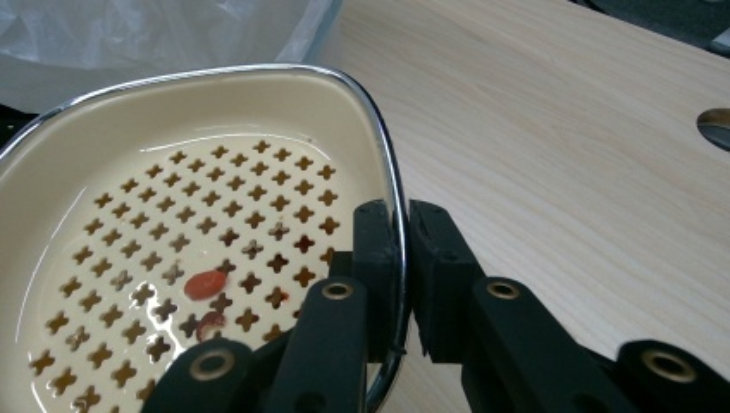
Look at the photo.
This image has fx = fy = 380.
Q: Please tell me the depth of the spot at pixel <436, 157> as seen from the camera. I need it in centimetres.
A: Approximately 28.4 cm
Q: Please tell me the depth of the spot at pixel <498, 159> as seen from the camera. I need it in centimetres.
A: Approximately 27.7 cm
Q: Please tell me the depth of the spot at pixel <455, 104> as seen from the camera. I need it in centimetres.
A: Approximately 31.4 cm
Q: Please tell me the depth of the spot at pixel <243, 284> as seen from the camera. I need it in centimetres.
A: Approximately 13.4 cm
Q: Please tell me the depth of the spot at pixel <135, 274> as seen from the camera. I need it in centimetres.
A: Approximately 13.9 cm
